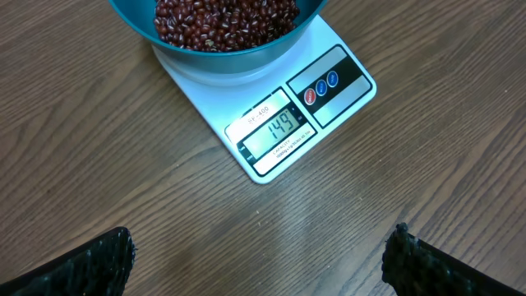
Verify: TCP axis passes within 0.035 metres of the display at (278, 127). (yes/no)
Yes
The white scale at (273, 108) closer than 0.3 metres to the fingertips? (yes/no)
Yes
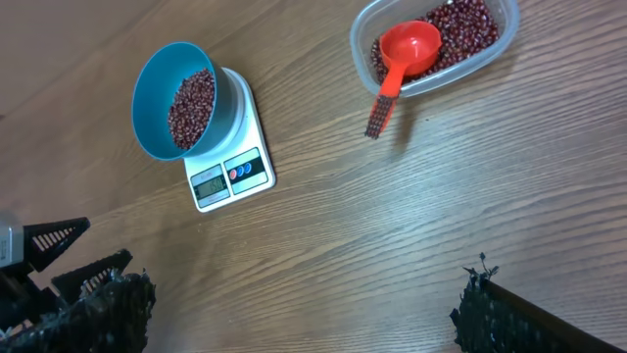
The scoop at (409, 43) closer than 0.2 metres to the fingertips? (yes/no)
No
